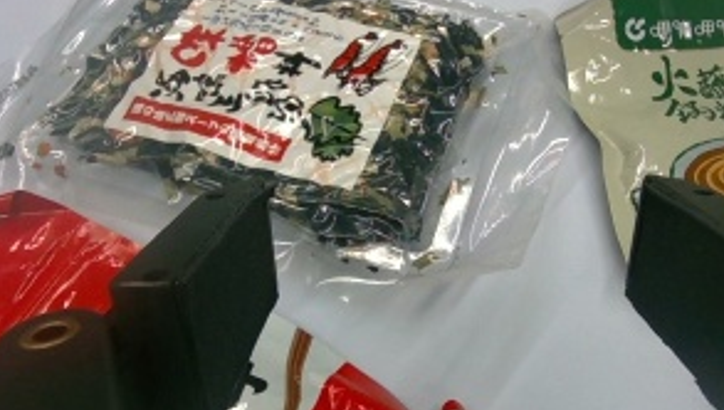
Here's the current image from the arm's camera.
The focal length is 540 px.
In this image, the depth of pixel x=633, y=124 is roughly 243 mm.
For pixel x=354, y=181 versus pixel x=235, y=25, closer to the camera is pixel x=354, y=181.
The range from the camera to pixel x=648, y=3 is 270 mm.
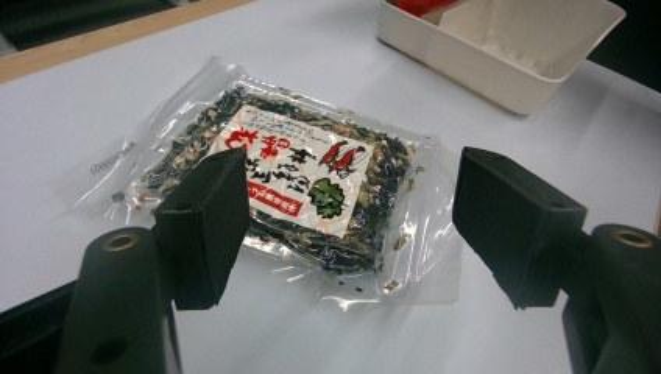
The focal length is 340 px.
In this image, the depth of the white tub seen at x=507, y=70 is roughly 340 mm.
For pixel x=384, y=335 versus pixel x=583, y=83, closer to the camera is pixel x=384, y=335.
The range from the camera to pixel x=404, y=119 is 339 mm.
